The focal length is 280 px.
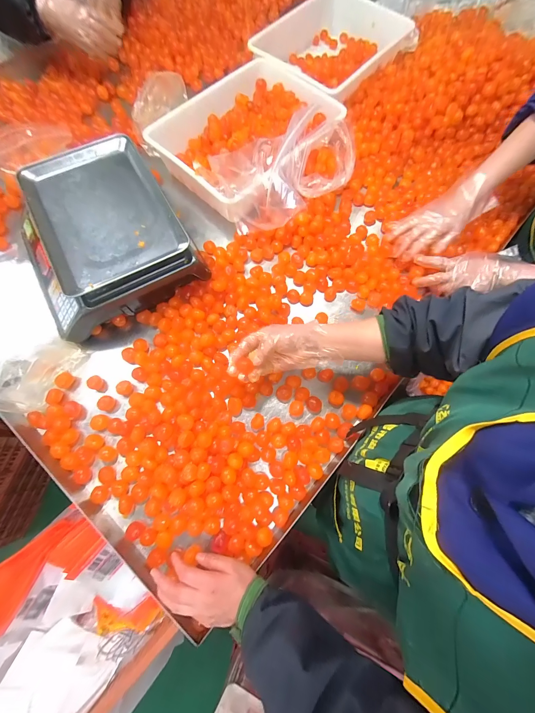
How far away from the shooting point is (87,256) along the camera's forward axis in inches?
19.65

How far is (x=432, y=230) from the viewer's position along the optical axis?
23.41 inches

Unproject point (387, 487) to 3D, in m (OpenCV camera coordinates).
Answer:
(0.146, 0.159, 0.336)

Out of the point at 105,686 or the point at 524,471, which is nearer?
the point at 524,471

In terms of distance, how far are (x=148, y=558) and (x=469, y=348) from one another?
58.1cm

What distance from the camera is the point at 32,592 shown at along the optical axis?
1.780ft

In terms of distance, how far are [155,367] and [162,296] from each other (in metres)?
0.152

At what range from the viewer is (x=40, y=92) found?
74.6 cm

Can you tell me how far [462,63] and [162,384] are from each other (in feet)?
3.693

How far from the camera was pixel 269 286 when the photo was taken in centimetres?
63.3

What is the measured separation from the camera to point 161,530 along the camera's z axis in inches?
18.59

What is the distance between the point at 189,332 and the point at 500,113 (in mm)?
978

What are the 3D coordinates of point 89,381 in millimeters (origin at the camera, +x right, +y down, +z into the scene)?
(-349, 49, 543)

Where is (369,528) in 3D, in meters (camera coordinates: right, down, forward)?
(0.136, 0.231, 0.370)

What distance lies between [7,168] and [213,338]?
20.97 inches

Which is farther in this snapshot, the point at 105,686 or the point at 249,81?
the point at 249,81

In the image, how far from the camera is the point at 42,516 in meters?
1.277

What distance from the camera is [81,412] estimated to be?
54.3cm

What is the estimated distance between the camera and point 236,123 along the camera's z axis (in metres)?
0.688

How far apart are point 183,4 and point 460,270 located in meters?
1.164

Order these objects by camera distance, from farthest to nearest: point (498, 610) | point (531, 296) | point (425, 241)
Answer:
point (425, 241)
point (531, 296)
point (498, 610)

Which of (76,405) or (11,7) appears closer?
(76,405)

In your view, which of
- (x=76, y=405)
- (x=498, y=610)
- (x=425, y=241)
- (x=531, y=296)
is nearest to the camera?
(x=498, y=610)
